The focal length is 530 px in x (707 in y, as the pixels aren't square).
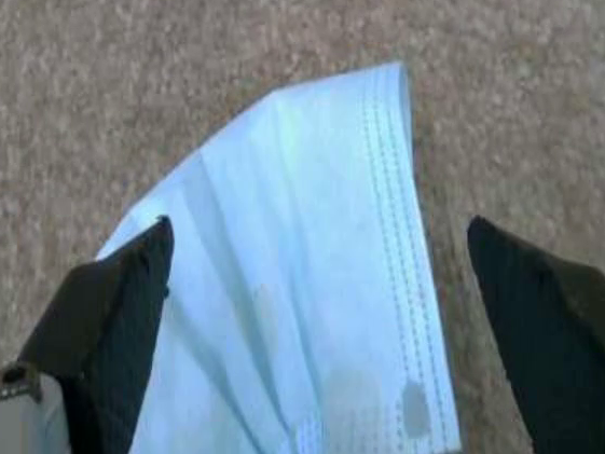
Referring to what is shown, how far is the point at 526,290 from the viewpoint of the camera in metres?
0.105

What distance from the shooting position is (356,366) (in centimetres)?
12.9

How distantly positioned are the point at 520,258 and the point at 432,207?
1.61 inches

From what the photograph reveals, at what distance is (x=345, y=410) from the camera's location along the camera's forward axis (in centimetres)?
12.7

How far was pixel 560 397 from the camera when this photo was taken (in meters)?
0.095

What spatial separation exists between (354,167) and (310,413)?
0.158 ft

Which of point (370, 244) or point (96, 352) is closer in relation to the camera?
point (96, 352)

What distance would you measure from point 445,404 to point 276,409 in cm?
4.1

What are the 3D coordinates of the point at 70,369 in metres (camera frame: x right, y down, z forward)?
(-0.037, 0.017, 0.082)

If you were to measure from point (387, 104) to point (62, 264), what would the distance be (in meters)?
0.114

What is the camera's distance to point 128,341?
3.97 inches

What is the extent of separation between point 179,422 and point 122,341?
4.4cm

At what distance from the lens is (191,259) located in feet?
0.470

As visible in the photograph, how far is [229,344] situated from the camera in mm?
137

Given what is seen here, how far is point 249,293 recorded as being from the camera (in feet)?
0.455

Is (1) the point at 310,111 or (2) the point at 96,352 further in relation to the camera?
(1) the point at 310,111

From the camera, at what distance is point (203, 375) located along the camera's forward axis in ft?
0.447

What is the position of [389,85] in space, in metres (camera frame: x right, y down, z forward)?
(0.022, -0.028, 0.139)

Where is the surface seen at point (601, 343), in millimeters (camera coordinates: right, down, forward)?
(48, 14, 86)

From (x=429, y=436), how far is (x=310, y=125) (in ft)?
0.217
